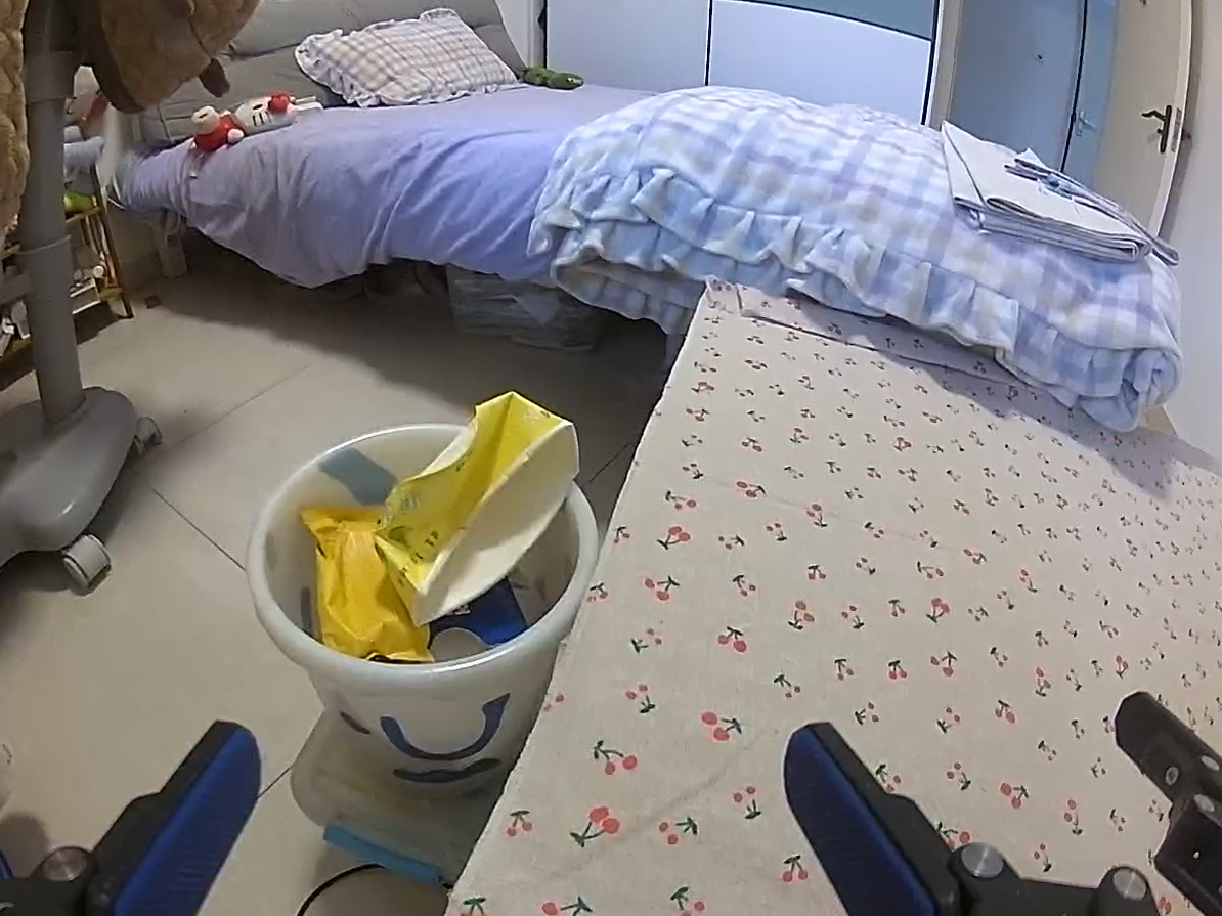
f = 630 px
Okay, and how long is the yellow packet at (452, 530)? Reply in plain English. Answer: around 12.4 cm
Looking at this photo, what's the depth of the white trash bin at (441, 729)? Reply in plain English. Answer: Somewhere near 31.2 cm.
